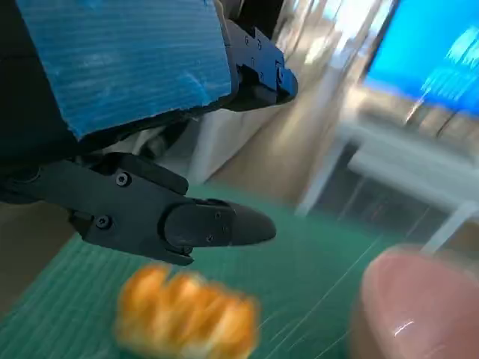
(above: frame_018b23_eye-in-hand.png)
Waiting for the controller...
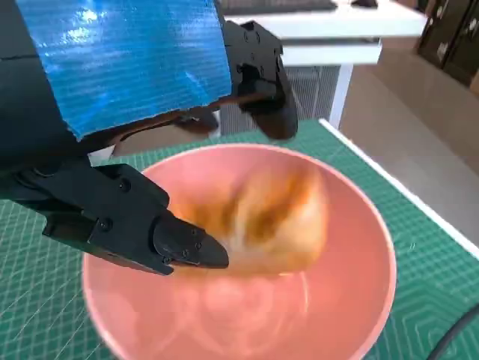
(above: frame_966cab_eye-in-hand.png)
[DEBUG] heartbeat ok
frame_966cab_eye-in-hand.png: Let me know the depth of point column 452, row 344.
22.6 cm

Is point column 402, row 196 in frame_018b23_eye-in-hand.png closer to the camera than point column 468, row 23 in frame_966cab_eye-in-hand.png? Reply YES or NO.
YES

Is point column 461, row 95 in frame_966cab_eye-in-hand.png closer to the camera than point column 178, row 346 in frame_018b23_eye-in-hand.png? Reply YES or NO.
NO

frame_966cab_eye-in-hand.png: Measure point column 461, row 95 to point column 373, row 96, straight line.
69.8 cm

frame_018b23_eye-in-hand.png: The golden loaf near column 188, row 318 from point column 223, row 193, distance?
24.5 cm

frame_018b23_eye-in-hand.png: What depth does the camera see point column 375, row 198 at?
124.5 cm

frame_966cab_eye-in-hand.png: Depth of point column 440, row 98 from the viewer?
218.1 cm

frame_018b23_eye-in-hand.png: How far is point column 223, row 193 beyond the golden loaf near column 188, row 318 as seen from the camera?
23.0 cm

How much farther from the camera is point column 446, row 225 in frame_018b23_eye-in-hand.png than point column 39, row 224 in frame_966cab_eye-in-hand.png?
89.2 cm

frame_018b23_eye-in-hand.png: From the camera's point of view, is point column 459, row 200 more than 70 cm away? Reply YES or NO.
YES

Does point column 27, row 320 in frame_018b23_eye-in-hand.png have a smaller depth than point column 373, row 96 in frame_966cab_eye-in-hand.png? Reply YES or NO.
YES

